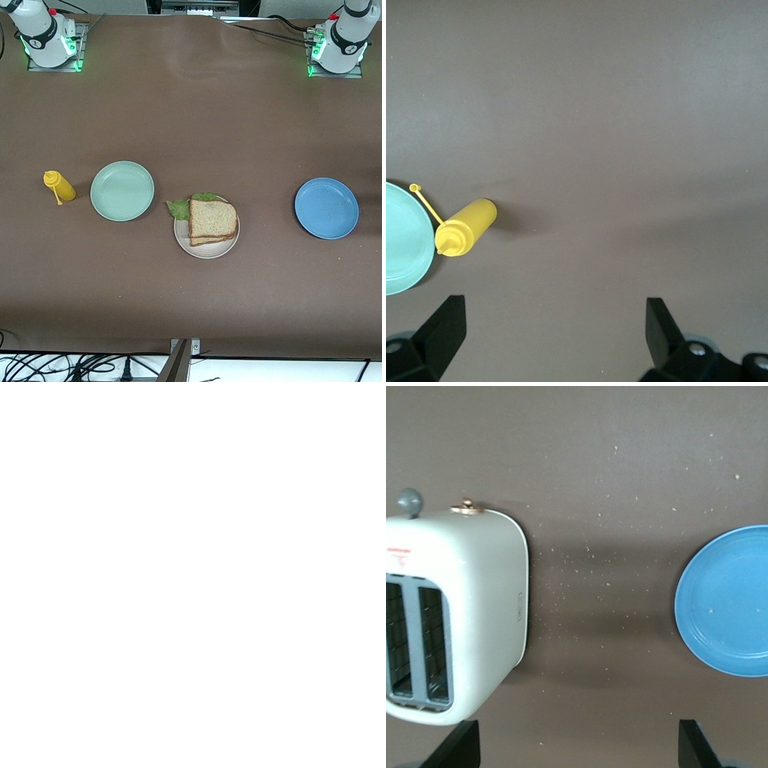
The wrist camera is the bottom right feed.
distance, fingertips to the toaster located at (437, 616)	10.0in
